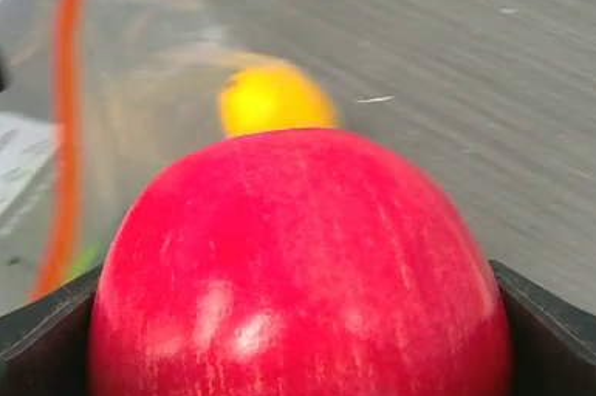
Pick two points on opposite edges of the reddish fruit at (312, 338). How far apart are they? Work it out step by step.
Real span ≈ 7.2 cm
Edge pixels: (90, 338), (508, 338)
Span in pixels = 508 − 90 = 418 px
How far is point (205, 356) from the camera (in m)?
0.085
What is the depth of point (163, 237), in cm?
9.8
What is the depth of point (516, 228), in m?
0.397
